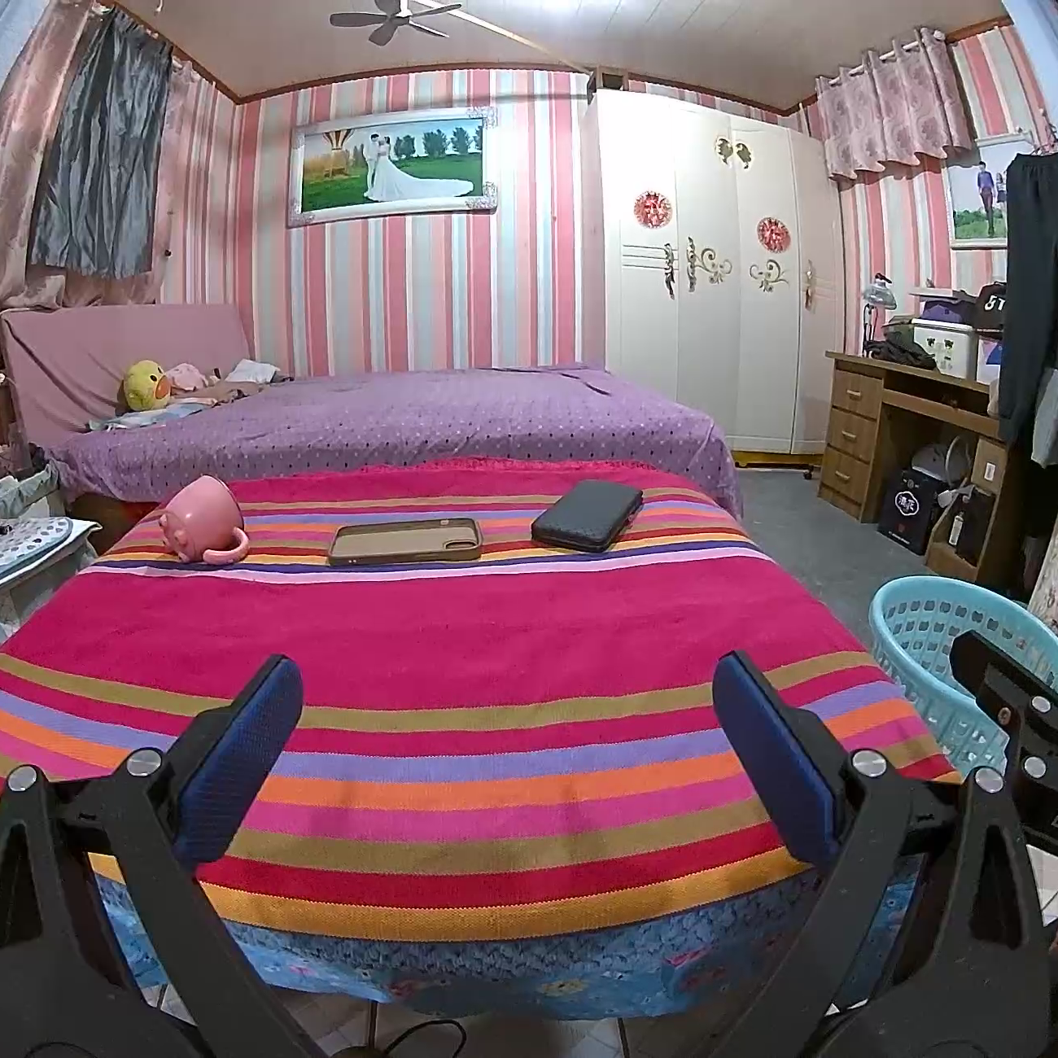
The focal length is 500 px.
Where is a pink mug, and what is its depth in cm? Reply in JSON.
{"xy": [200, 517], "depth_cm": 42.9}
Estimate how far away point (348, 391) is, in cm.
195.5
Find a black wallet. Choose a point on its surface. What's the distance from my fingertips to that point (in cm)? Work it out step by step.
Where the fingertips would meet: at (504, 649), depth ≈ 13.1 cm
Black wallet: at (586, 517), depth ≈ 50.7 cm
Forward = object depth - fingertip depth = 50.7 - 13.1 = 37.6 cm
Right of the fingertips ≈ 8.3 cm
Down from the fingertips ≈ -3.6 cm
Distance = sqrt(forward^2 + right^2 + down^2) = sqrt(37.6^2 + 8.3^2 + (-3.6)^2) = 38.7 cm
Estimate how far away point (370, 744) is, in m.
0.25
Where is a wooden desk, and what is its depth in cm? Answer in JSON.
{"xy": [903, 424], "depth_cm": 167.3}
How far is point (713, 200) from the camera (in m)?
2.17
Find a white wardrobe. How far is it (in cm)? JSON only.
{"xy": [709, 269], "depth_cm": 230.1}
